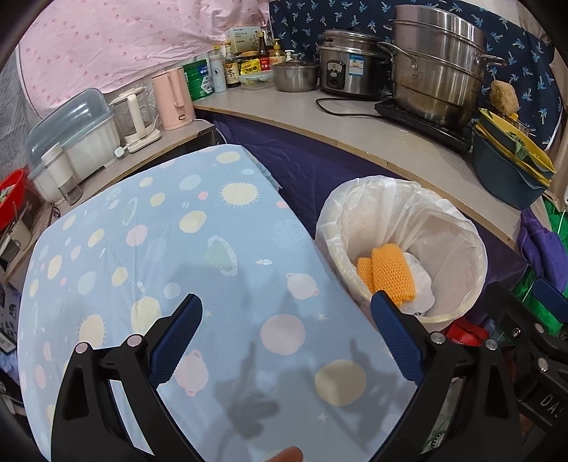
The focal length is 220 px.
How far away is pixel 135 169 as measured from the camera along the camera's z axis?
547 mm

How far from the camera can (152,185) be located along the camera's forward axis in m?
0.39

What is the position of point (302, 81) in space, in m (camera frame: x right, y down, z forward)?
(0.065, -0.555, 0.677)

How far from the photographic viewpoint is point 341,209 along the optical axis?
282 millimetres

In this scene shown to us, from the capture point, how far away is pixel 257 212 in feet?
1.09

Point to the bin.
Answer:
[476, 249]

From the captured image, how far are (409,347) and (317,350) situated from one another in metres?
0.15

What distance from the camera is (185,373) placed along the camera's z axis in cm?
17.6

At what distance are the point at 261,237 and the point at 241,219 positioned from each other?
0.05 metres

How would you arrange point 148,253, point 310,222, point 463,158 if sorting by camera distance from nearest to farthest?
point 148,253
point 463,158
point 310,222

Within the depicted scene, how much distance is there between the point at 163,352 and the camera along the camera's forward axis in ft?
0.22

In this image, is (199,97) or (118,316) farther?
(199,97)

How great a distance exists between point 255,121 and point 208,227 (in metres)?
0.50

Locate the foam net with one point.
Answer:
(391, 274)

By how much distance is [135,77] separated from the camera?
1.924 feet

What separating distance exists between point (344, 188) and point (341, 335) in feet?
0.67

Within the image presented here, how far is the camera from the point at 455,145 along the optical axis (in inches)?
14.67

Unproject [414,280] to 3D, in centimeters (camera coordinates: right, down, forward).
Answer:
(22.3, 8.6, 32.0)

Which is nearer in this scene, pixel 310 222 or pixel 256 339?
pixel 256 339
